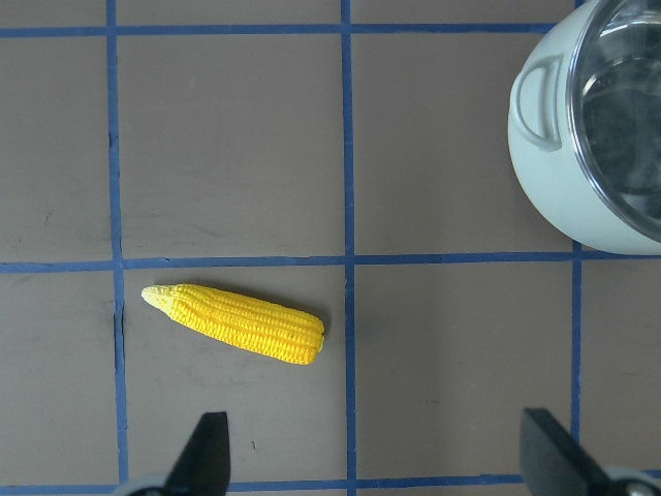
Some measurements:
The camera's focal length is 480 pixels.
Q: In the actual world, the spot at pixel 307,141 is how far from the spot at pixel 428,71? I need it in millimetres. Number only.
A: 143
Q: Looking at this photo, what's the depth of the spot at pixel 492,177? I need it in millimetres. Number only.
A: 497
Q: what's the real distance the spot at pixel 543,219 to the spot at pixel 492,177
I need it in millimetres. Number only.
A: 70
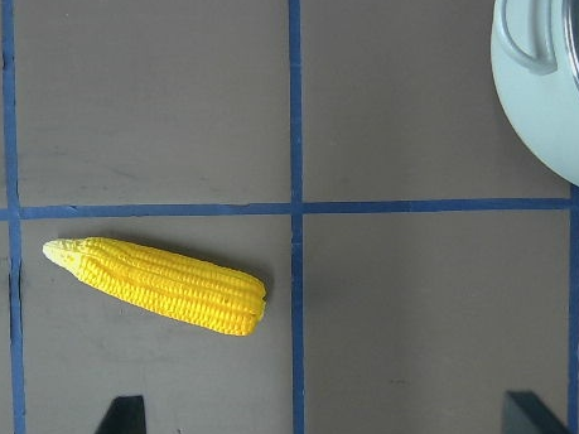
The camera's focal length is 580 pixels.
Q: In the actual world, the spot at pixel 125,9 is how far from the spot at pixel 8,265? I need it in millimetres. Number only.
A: 238
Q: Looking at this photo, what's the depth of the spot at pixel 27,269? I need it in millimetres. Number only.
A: 493
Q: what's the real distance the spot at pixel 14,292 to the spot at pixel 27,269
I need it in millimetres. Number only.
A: 22
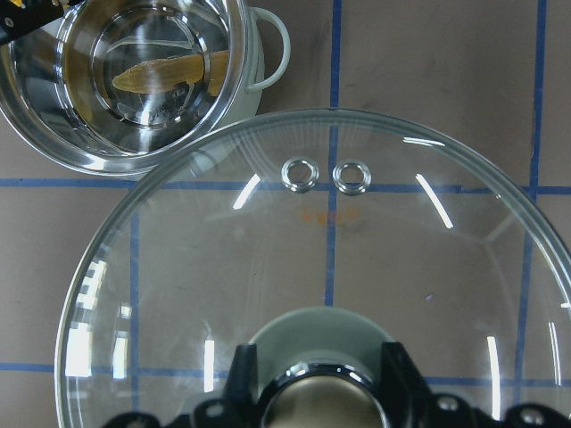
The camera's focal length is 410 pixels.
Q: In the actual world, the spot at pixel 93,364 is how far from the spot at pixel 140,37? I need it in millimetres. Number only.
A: 368
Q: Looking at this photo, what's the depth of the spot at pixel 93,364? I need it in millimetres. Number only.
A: 206
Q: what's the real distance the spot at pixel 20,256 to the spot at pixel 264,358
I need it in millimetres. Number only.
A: 491
